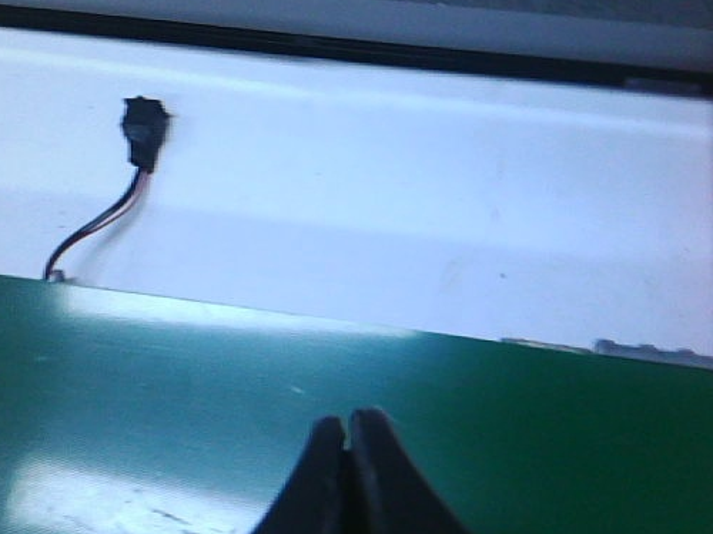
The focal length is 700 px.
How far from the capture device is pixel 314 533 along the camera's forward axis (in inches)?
3.03

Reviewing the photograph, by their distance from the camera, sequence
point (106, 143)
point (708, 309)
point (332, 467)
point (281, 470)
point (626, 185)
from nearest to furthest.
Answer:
point (332, 467) < point (281, 470) < point (708, 309) < point (626, 185) < point (106, 143)

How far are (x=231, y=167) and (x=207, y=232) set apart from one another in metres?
0.040

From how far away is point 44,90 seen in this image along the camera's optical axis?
40.1 cm

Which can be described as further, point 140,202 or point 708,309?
point 140,202

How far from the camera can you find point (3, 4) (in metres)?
0.417

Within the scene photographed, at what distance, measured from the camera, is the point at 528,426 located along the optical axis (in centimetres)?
24.6

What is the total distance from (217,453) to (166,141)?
0.198m

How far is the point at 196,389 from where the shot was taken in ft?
0.844

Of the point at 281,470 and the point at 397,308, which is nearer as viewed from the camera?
the point at 281,470

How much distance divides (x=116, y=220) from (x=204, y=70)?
10.2cm

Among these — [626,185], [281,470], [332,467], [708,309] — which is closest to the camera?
[332,467]

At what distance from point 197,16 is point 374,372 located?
245mm

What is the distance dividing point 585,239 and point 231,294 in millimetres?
176

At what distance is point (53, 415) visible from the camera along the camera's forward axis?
0.256 m

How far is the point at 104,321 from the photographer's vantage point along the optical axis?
0.269 m

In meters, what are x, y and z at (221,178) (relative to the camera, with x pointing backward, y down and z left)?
(-0.372, -0.047, 0.072)

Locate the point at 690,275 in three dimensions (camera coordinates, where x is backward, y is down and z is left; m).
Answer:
(-0.339, 0.004, -0.159)

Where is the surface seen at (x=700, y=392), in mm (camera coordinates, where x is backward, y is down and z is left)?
(-248, 44, -120)

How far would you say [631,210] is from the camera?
0.354 metres

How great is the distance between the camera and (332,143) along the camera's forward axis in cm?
37.8

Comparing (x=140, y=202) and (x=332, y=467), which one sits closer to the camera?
(x=332, y=467)
